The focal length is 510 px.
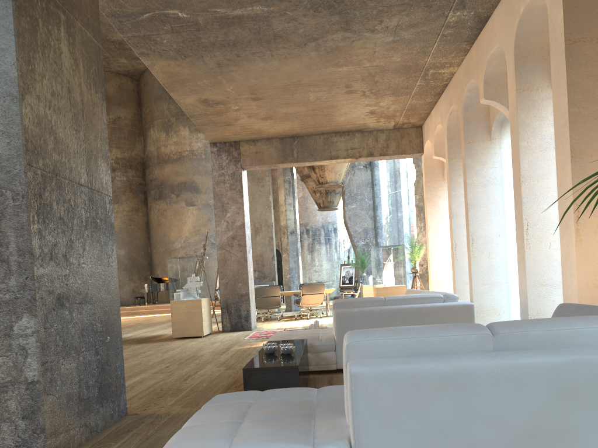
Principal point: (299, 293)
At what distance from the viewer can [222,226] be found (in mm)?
10422

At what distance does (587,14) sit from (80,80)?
4.03 m

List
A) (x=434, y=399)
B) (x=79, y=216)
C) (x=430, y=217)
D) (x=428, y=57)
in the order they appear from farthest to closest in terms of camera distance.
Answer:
(x=430, y=217) > (x=428, y=57) > (x=79, y=216) > (x=434, y=399)

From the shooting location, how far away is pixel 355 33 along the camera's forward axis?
6.15m

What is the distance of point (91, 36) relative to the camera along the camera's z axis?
366 cm

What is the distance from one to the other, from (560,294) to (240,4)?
14.8 ft

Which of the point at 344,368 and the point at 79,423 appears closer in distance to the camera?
the point at 344,368

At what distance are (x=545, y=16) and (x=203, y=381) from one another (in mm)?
4987

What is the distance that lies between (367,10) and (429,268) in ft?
18.7

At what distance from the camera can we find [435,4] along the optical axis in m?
5.60

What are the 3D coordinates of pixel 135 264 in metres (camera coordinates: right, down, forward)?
(-8.00, -1.41, 25.14)

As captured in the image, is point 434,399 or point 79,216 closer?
point 434,399

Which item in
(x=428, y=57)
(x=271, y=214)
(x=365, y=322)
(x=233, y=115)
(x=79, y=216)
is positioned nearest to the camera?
(x=79, y=216)

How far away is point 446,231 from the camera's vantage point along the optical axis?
1024cm

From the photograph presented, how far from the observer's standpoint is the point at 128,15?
17.8 feet

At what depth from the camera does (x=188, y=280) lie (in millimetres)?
25368

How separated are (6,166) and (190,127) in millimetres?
22602

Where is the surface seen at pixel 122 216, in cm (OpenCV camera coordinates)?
(-852, -370, 2475)

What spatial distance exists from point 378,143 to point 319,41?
4145mm

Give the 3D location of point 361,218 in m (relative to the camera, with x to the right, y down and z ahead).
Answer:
(2.04, -2.43, 16.67)

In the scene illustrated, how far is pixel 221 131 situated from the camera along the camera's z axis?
31.7 feet

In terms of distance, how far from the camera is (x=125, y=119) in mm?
24988
